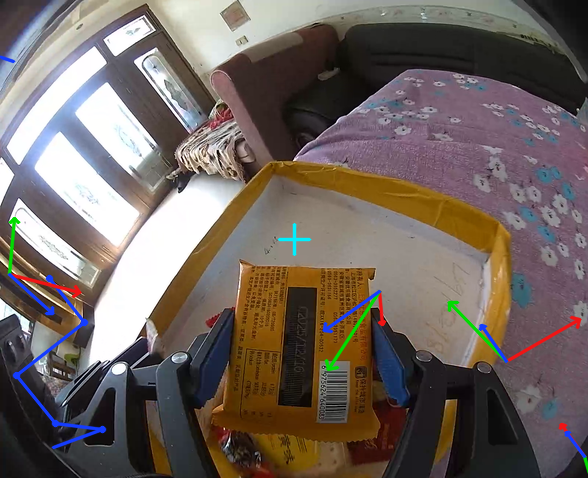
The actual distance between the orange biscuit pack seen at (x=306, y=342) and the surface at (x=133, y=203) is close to 298.0cm.
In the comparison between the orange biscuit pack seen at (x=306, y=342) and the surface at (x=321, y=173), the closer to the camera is the orange biscuit pack seen at (x=306, y=342).
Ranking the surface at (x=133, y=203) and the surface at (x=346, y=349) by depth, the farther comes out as the surface at (x=133, y=203).
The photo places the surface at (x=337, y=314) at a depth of 10.5cm.
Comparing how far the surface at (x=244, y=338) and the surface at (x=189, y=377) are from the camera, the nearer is the surface at (x=189, y=377).
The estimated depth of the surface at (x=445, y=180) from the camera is 17.9cm.
